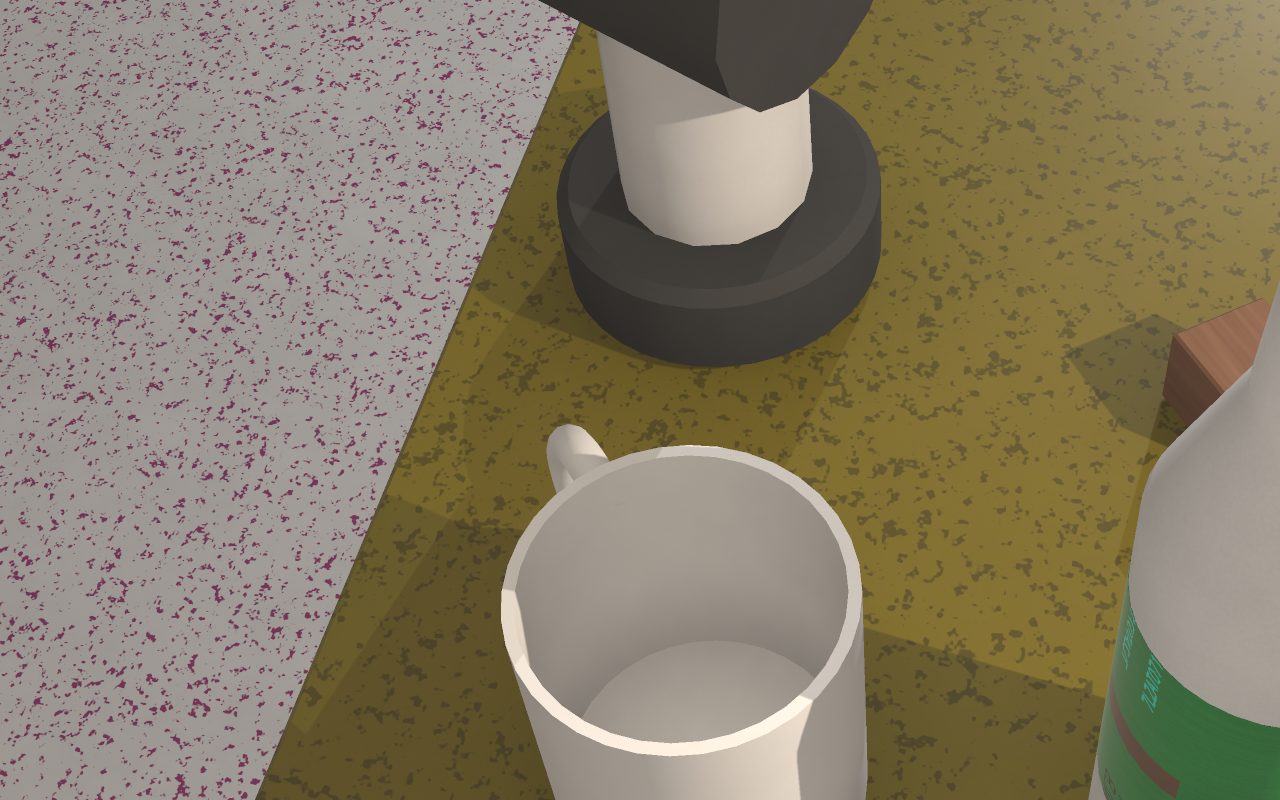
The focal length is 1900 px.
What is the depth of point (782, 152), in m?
0.54
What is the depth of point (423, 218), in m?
1.75
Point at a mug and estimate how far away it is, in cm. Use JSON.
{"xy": [688, 629], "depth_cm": 50.5}
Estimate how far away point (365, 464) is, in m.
1.58
